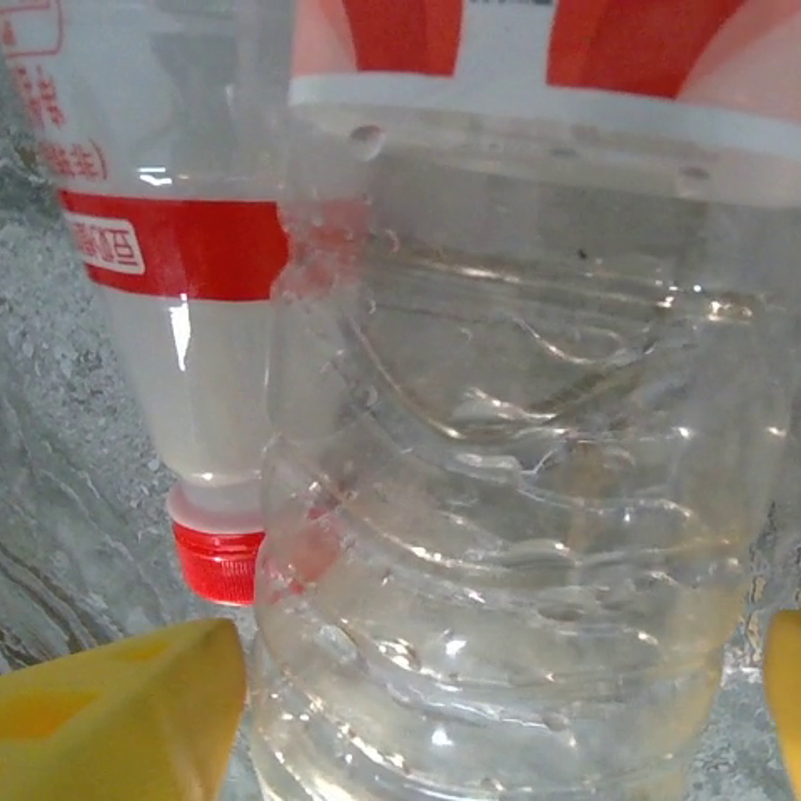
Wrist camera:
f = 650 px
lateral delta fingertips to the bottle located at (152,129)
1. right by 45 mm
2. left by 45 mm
2.
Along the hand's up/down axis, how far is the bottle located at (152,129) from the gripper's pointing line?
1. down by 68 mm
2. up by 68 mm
2.
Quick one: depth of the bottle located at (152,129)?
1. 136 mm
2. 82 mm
2.
